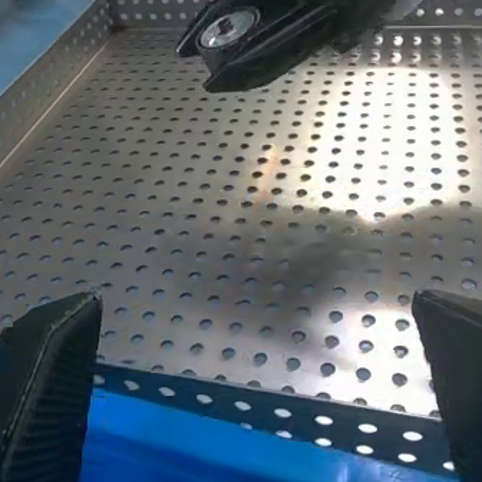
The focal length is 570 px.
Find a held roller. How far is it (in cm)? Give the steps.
Location: (231, 30)
Edge pixels: (199, 48), (256, 10)
Size in pixels = √((256 - 199)² + (48 - 10)²) = 69 px
Physical size ≈ 3.5 cm
Depth = focal length · physical size / size in pixels = 570 · 3.5 / 69 = 28.9 cm
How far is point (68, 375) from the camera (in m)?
0.084
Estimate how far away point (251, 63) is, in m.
0.282
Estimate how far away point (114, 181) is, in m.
0.364
